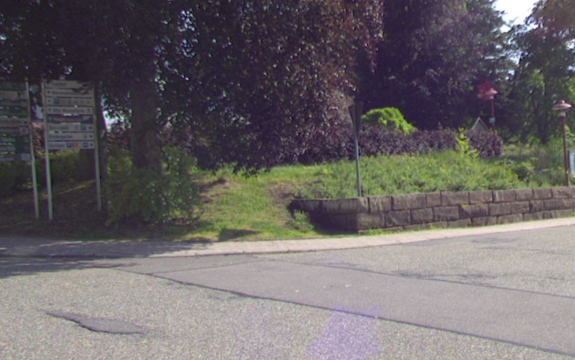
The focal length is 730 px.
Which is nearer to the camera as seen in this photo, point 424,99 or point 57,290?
point 57,290

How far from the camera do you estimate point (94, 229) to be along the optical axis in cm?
1430

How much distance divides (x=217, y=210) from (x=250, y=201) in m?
1.04

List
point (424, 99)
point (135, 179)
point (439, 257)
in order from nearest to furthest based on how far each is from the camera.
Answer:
point (439, 257) → point (135, 179) → point (424, 99)

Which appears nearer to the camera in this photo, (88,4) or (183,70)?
(88,4)

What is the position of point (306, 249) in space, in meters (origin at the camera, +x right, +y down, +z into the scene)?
(0.37, 1.20, 13.20)

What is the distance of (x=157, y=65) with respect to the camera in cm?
1367

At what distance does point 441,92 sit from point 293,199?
4255cm

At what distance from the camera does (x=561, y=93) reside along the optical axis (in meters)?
66.9

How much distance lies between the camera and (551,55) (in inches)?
2593

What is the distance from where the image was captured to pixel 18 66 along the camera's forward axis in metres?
17.6

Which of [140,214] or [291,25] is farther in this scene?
[140,214]

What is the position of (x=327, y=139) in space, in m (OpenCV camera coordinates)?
(0.84, -0.80, 14.75)

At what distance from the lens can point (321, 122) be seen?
14176mm

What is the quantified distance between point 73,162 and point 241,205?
226 inches

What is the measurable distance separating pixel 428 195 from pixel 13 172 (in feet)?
33.0

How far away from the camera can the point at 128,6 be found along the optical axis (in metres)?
12.2

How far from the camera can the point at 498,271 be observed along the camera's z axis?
9.40m

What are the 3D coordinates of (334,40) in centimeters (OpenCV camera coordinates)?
(94, -263, 1413)

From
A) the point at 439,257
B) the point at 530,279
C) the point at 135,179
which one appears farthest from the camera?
the point at 135,179

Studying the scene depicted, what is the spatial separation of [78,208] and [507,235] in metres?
9.08

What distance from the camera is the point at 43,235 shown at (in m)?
14.0

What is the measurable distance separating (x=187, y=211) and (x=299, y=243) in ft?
7.51
